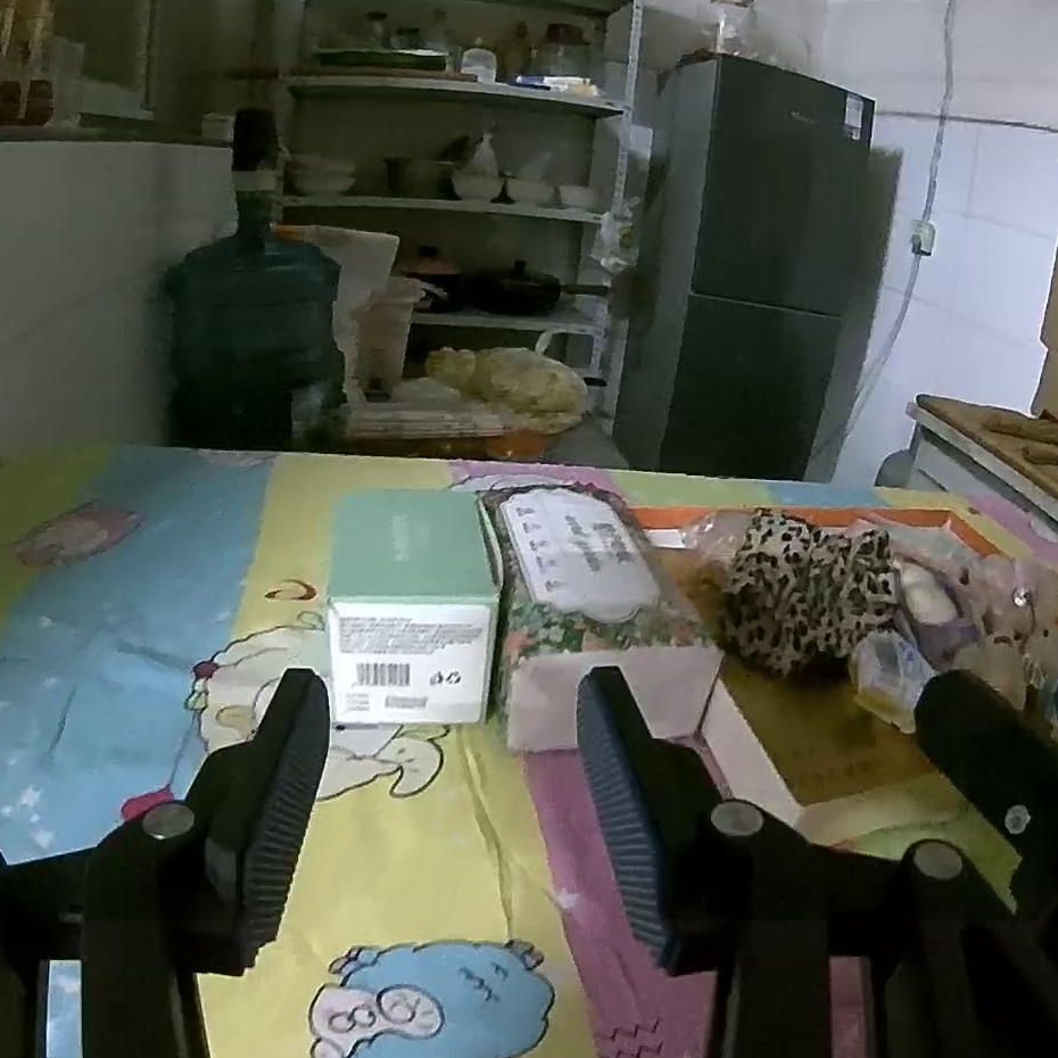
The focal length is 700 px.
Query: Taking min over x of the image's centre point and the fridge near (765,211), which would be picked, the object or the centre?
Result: The centre
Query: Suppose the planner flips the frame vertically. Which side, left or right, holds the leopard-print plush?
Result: Right
